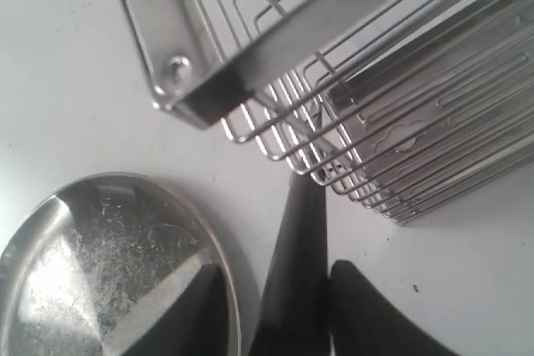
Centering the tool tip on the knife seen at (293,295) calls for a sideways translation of 0.7 centimeters to the right.
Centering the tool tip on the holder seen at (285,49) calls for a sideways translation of 0.4 centimeters to the right.
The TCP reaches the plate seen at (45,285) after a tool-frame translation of 18.7 centimeters to the left, 13.3 centimeters down and 23.2 centimeters forward.
